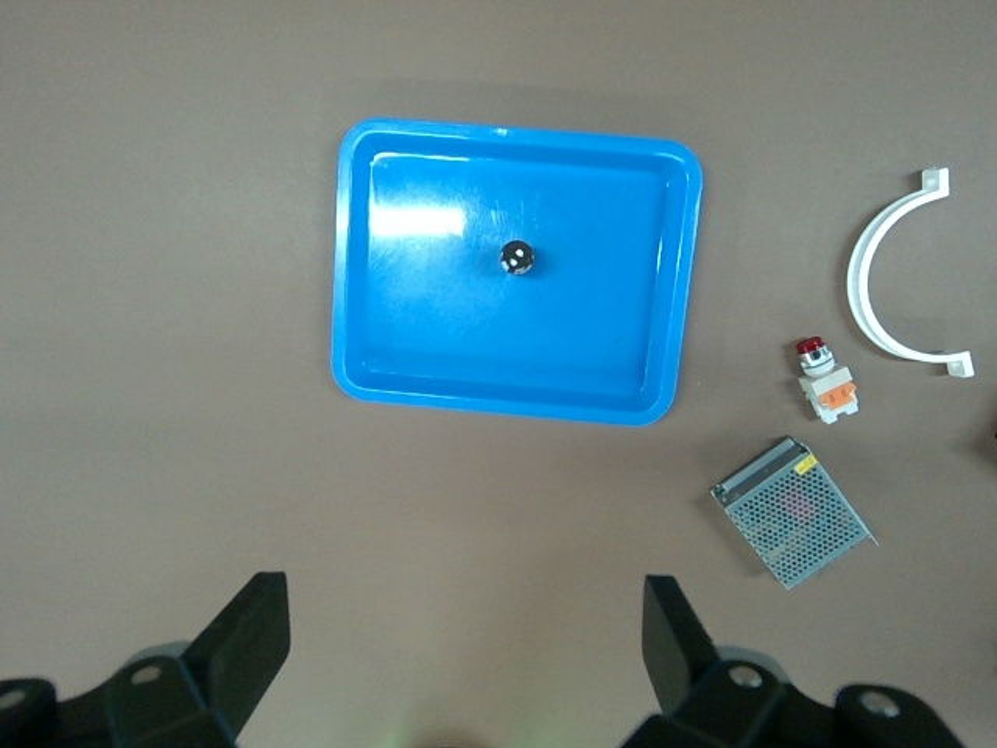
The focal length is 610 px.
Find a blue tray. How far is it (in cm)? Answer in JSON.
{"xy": [572, 338], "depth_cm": 59.9}
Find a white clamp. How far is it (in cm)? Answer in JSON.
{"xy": [932, 190], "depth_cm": 54.3}
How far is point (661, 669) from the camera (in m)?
0.133
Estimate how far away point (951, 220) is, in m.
0.566
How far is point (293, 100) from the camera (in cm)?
57.1
